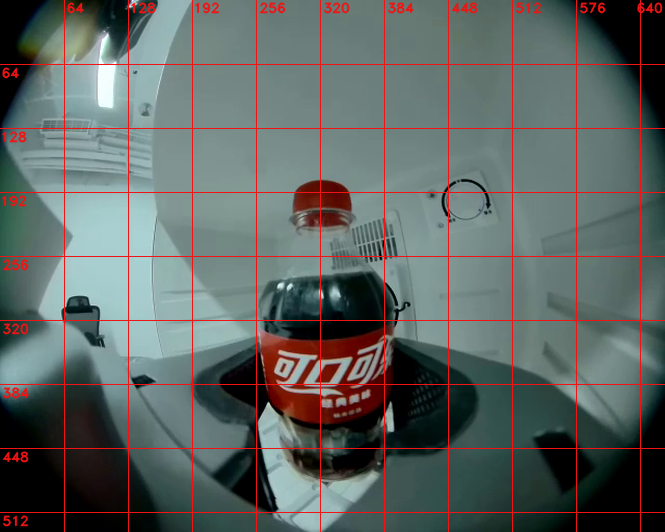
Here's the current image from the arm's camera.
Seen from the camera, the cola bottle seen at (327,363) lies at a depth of 0.045 m.
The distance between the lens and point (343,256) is 0.062 m.
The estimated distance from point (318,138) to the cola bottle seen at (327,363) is 0.131 m.
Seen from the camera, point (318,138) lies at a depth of 0.095 m.
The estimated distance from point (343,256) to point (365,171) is 0.117 m.
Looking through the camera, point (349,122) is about 0.083 m away.
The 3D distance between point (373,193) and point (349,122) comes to 0.096 m.
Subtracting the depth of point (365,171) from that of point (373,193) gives 0.033 m.
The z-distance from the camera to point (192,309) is 0.169 m.
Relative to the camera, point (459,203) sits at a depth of 0.120 m.
